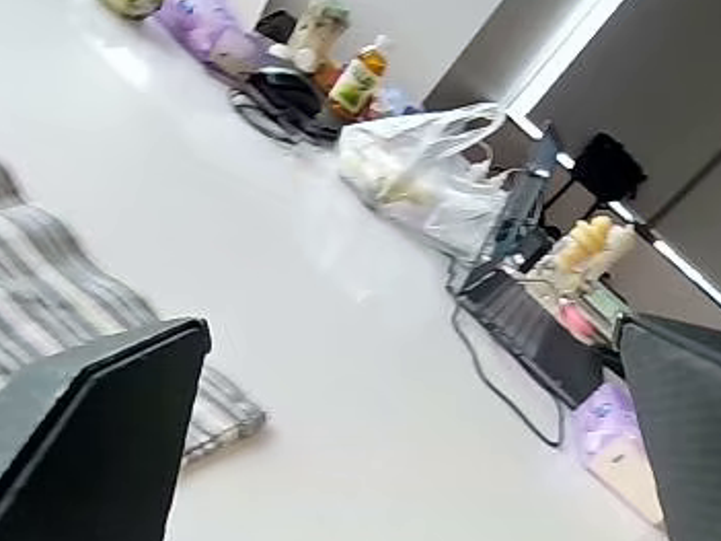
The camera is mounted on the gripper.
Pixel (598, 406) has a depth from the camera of 665 mm.
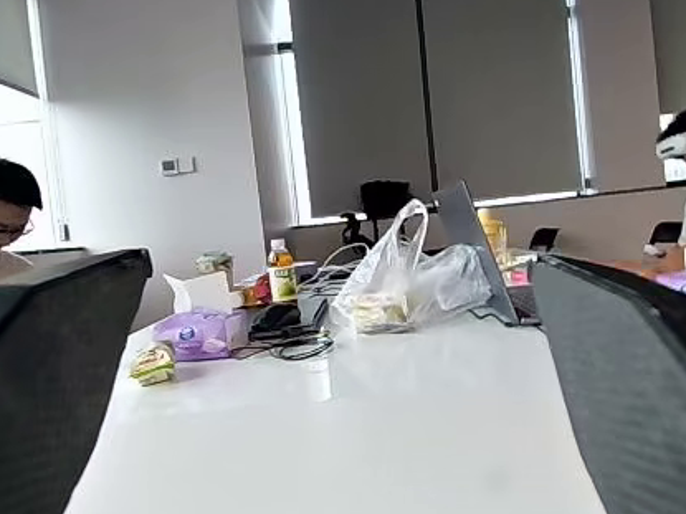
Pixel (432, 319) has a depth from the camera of 848 mm.
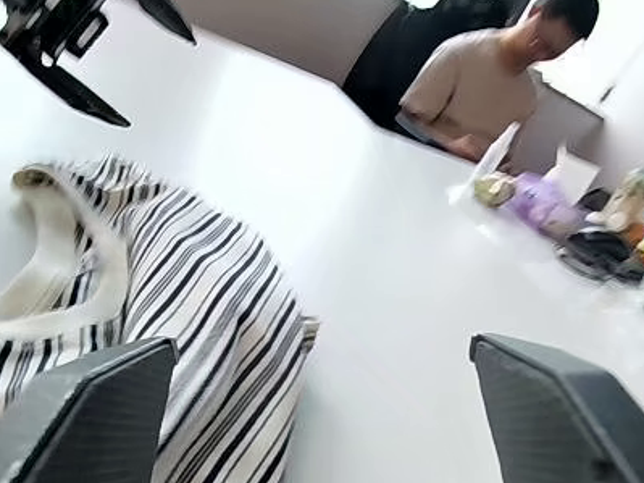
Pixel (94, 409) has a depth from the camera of 69 mm.
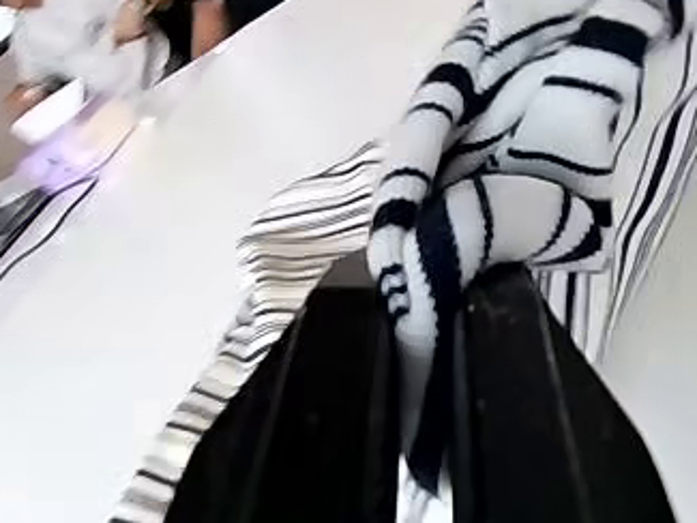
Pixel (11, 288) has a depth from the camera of 739 mm.
